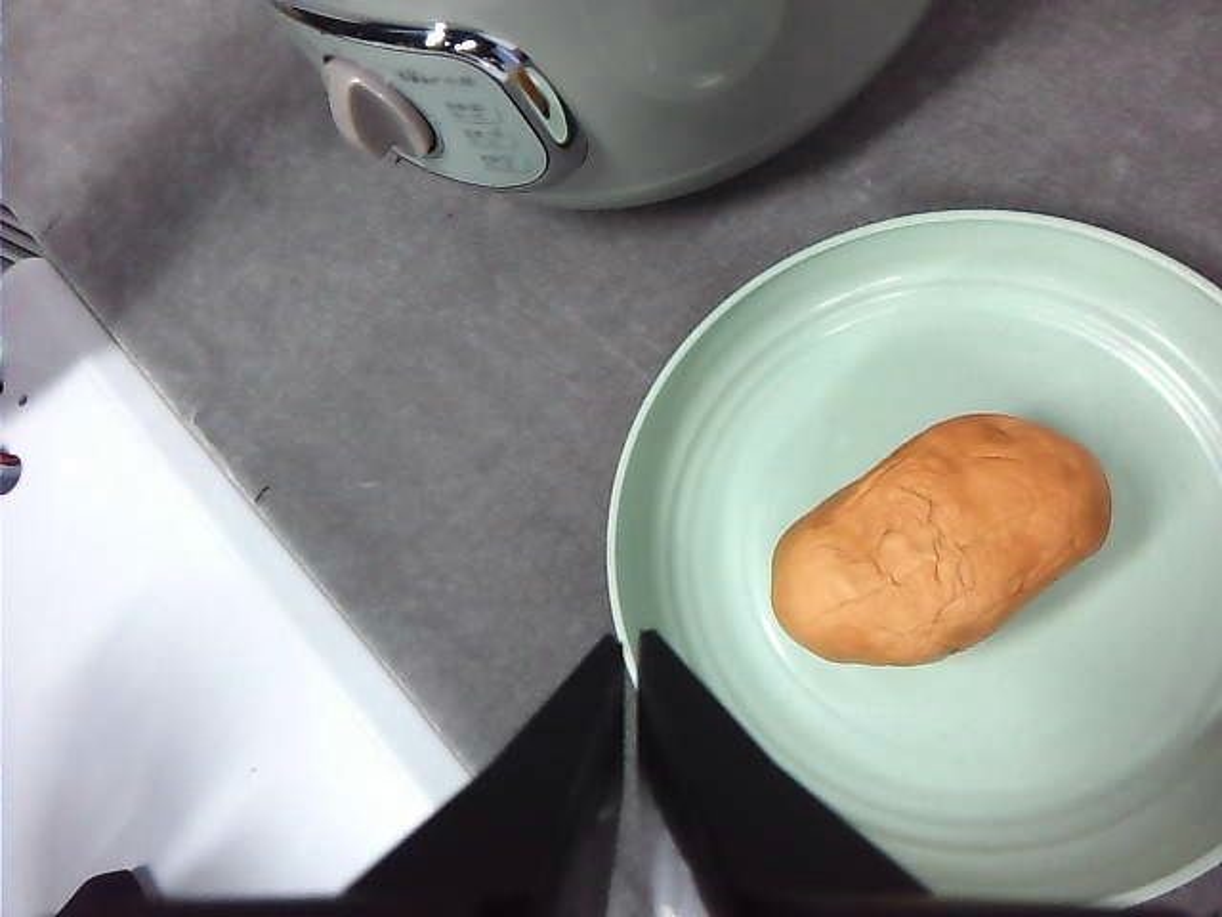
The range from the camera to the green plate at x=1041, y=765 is 0.240m.
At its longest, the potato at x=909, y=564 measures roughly 0.087m.
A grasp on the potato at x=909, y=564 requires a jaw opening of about 0.050m.
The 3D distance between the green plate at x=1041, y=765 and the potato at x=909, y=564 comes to 0.076m.
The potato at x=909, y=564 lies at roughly 0.218m from the camera.
